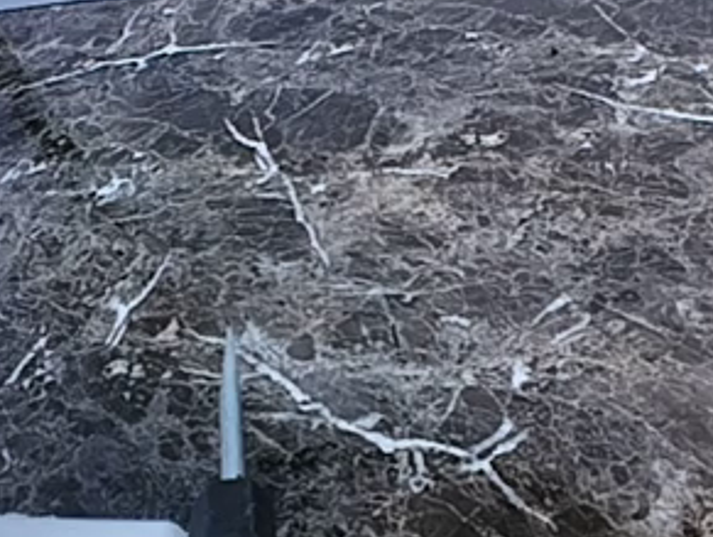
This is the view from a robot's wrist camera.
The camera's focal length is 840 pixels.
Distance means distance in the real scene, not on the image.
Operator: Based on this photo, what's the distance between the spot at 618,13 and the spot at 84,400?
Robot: Around 428 mm
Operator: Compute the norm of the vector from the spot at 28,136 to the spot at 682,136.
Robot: Around 499 mm
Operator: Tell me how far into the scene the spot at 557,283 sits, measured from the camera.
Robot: Around 419 mm
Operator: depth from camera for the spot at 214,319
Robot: Around 466 mm
